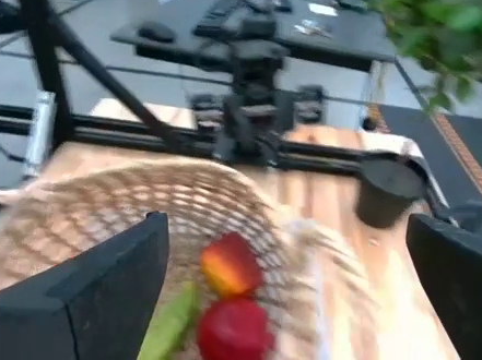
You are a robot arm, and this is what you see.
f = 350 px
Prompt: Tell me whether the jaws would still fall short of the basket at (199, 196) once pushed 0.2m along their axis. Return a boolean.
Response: true

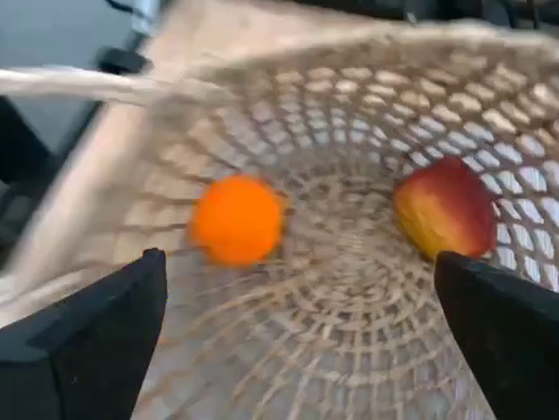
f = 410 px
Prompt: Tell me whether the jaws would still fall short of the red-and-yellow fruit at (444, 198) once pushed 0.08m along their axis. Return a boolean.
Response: true

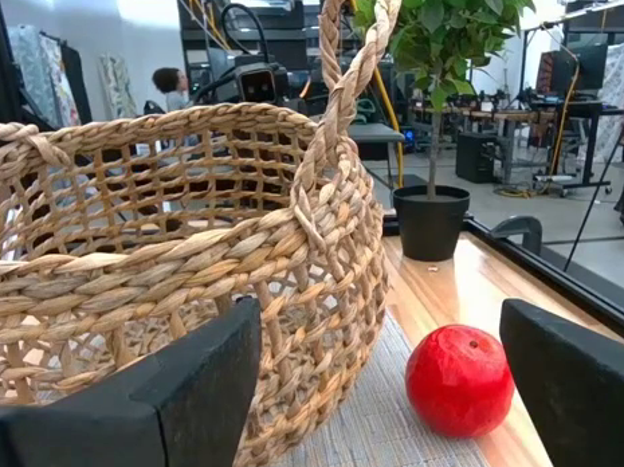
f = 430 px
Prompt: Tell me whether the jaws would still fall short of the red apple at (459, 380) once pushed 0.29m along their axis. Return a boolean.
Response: false

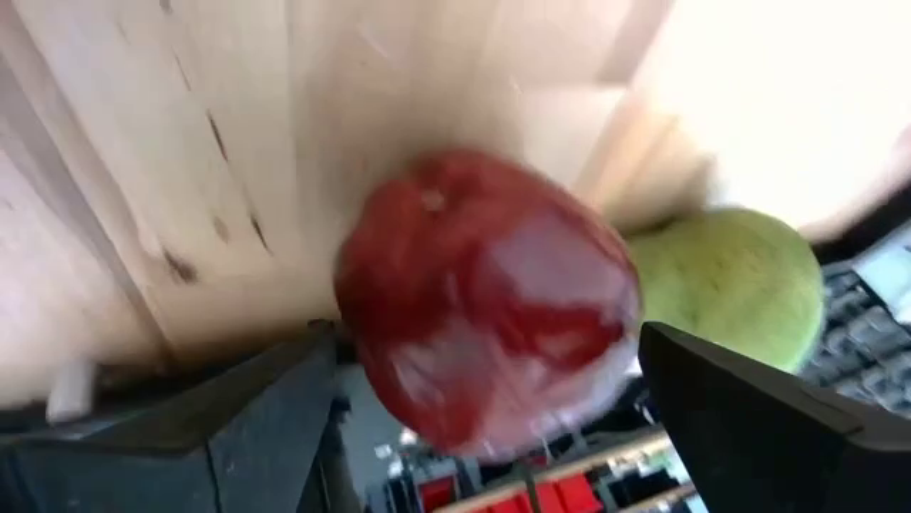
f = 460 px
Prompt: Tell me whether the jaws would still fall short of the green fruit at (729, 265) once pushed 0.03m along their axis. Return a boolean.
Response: true

